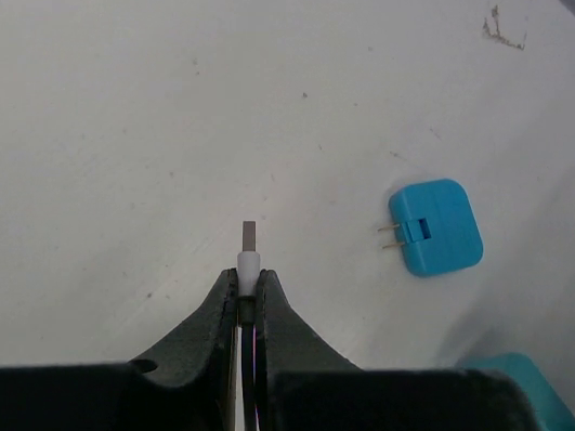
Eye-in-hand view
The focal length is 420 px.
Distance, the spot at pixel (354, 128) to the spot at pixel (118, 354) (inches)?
8.6 inches or so.
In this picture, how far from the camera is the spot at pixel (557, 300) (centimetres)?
Looks like 32.1 centimetres.
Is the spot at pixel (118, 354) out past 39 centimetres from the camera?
No
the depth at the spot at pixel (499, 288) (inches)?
12.2 inches or so.
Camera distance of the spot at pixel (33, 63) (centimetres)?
Maybe 26.4 centimetres.
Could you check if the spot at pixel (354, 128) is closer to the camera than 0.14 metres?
No
